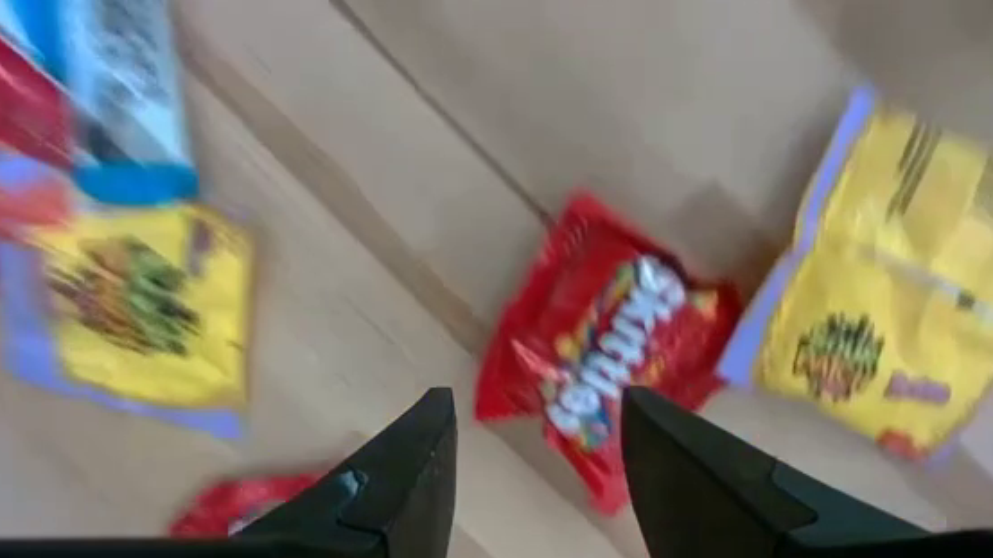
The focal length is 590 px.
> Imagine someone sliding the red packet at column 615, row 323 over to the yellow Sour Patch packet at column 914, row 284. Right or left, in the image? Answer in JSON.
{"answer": "right"}
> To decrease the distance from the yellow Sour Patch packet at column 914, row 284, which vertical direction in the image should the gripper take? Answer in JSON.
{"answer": "up"}
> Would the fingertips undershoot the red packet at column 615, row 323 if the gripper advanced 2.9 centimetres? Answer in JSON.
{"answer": true}
